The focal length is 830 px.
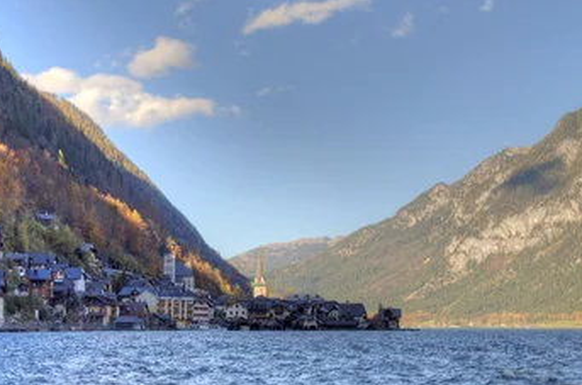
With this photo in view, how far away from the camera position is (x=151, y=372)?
62276 mm

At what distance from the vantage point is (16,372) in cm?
5738

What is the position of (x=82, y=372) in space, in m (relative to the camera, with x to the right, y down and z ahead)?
(-15.24, 13.18, 59.54)

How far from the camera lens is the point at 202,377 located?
59197 mm

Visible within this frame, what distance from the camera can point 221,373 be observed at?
63.3 m

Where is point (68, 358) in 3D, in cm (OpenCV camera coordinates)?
(-2060, 1547, 7549)

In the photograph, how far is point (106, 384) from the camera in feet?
165

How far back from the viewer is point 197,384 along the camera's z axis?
53.1m

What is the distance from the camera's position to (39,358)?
74.5 meters

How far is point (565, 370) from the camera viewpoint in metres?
74.1

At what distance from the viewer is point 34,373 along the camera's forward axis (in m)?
56.3

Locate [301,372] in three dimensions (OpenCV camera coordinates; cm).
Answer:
(78, 1464, 6781)
